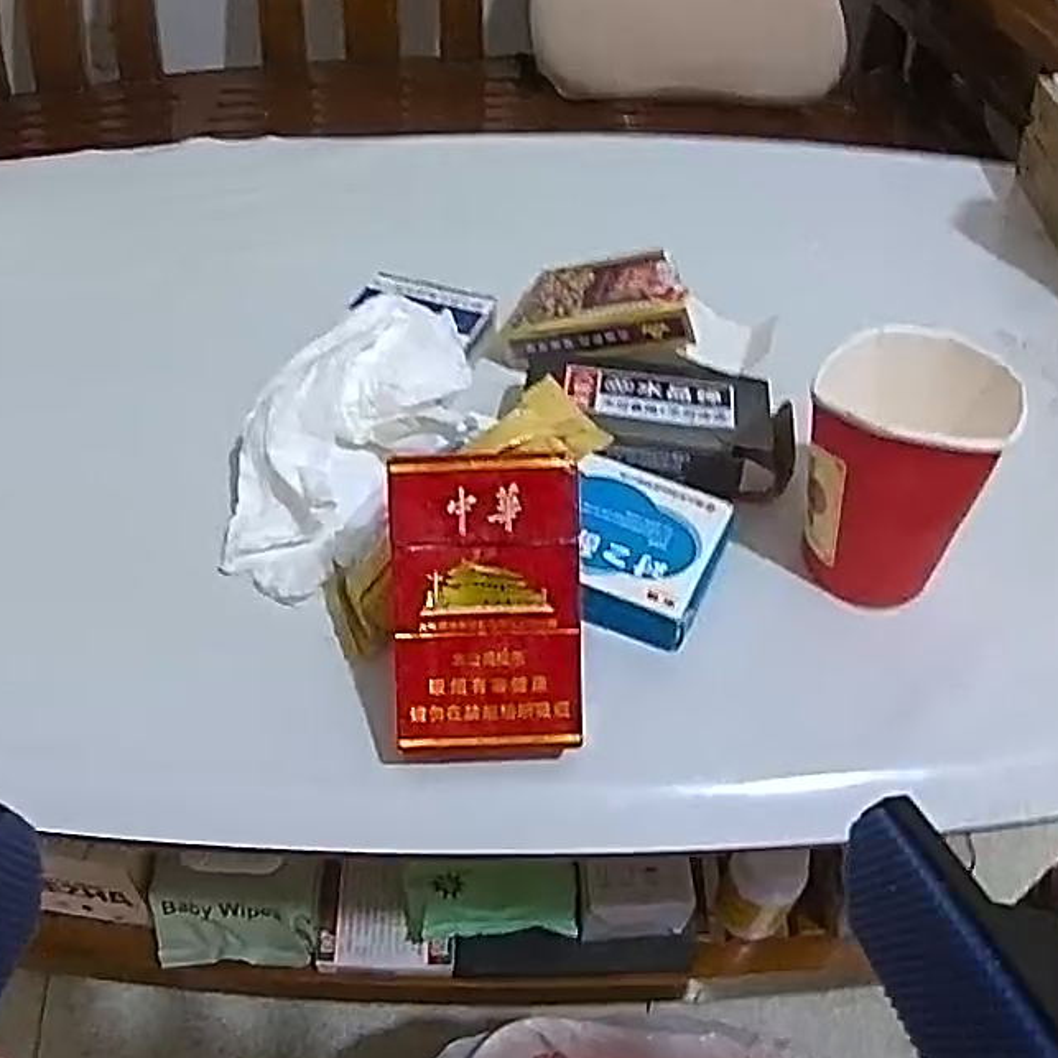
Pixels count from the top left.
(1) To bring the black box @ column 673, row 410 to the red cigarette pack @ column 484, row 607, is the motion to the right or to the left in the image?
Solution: left
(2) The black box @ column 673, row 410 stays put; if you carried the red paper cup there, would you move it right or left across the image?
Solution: left
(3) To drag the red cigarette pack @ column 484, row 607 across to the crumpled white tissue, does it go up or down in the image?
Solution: up
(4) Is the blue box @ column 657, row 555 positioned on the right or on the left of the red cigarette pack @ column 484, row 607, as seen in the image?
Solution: right
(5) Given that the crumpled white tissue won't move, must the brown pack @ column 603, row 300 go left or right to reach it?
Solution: left
